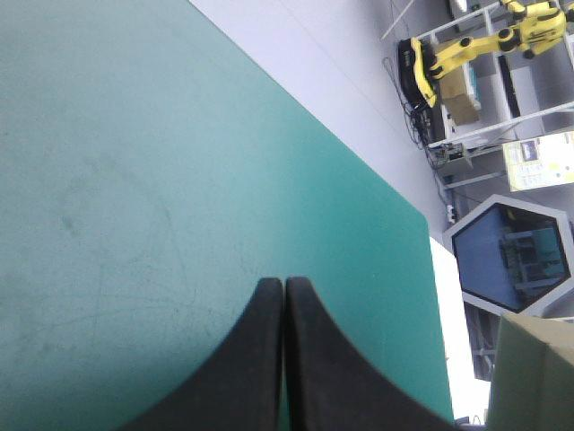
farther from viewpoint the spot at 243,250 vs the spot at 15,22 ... The spot at 243,250
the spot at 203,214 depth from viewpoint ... 418 millimeters
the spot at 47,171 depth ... 305 millimeters
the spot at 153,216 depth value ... 375 millimeters
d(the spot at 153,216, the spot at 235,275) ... 105 millimeters
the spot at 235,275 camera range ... 434 millimeters
